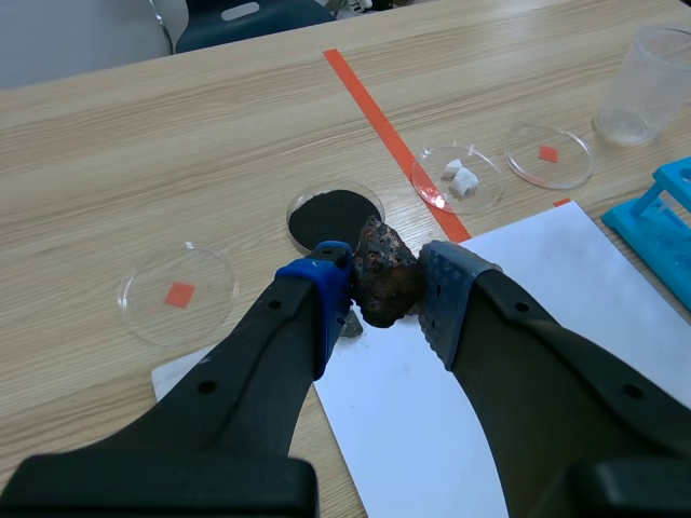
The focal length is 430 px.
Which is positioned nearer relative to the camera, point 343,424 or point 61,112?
point 343,424

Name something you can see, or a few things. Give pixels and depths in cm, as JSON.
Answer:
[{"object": "dark reddish-brown rough mineral", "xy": [379, 270], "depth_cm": 14.3}]

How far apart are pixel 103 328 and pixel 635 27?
29.71 inches

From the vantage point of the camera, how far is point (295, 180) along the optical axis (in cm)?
41.8

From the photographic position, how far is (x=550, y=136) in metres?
0.463

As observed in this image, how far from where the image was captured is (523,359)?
9.6 centimetres

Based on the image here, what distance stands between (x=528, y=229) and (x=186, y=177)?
13.06 inches

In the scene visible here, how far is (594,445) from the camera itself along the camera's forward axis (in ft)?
0.246

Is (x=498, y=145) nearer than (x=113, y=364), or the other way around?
(x=113, y=364)

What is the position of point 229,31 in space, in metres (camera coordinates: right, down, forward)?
(-0.313, -0.613, 1.098)

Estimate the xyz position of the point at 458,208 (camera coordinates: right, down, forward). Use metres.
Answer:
(0.103, -0.055, 0.403)

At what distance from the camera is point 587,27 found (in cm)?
58.8

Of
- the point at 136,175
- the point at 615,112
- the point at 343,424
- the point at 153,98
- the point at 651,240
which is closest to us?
the point at 343,424

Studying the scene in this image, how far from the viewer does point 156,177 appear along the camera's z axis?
0.416m

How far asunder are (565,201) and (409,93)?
215mm

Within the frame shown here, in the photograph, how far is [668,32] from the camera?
1.385 ft

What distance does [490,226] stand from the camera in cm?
39.3

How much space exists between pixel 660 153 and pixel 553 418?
1.619ft
